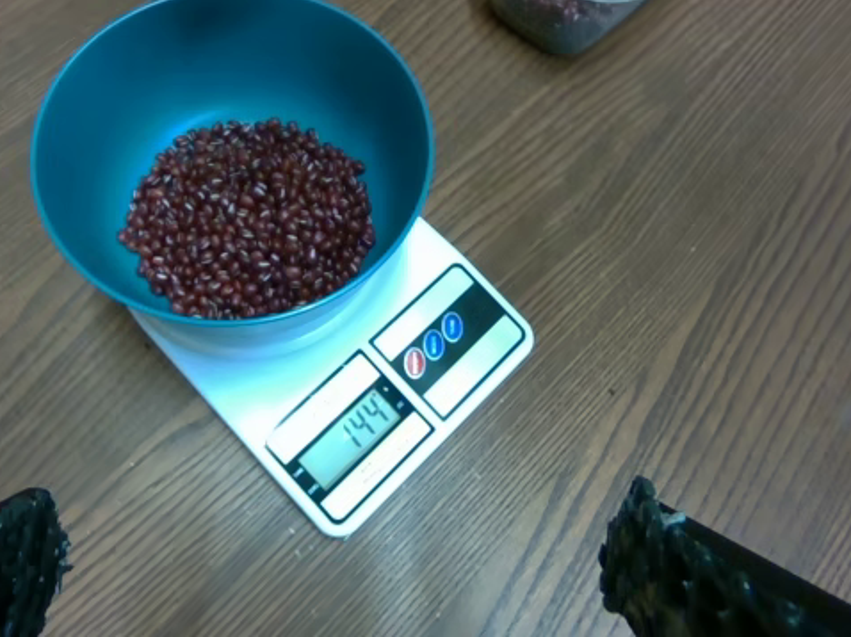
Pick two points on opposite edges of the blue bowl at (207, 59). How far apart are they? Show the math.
Actual span ≈ 16.4 cm
Edge pixels: (32, 161), (431, 161)
Span in the image = 431 - 32 = 399 px
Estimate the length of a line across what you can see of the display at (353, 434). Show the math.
Actual span ≈ 5.2 cm
Edge pixels: (312, 475), (387, 401)
Span in the image = √((387 - 312)² + (475 - 401)²) = 105 px
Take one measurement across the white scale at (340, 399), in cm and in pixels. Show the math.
Actual span ≈ 15.1 cm
Edge pixels: (234, 430), (447, 244)
Span in the image = √((447 - 234)² + (430 - 244)²) = 283 px
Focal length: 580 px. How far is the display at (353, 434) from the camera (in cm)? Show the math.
Distance = focal length · actual span / span in the image = 580 · 5.2 / 105 = 28.7 cm
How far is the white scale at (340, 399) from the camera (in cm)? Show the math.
Distance = focal length · actual span / span in the image = 580 · 15.1 / 283 = 30.9 cm
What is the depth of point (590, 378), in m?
0.319
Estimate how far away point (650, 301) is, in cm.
33.7
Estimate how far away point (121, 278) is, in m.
0.267
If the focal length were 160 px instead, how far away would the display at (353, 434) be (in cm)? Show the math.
Distance = focal length · actual span / span in the image = 160 · 5.2 / 105 = 7.9 cm
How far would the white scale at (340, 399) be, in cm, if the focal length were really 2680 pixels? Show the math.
Distance = focal length · actual span / span in the image = 2680 · 15.1 / 283 = 143.0 cm
